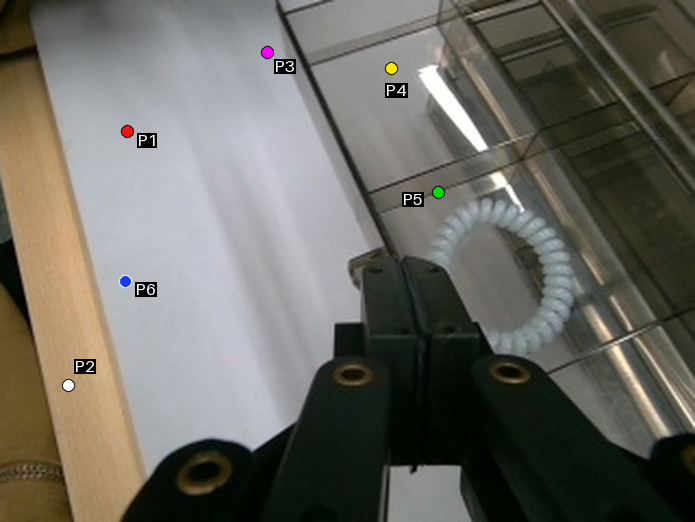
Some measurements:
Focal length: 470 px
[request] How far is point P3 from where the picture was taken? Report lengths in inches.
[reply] 11.1 inches
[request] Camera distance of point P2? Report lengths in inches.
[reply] 9.0 inches
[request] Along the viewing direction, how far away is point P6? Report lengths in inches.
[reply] 9.0 inches
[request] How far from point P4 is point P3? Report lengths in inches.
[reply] 2.9 inches
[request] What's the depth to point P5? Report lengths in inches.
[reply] 9.7 inches
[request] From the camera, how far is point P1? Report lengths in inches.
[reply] 10.2 inches
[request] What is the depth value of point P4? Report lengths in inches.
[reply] 11.1 inches
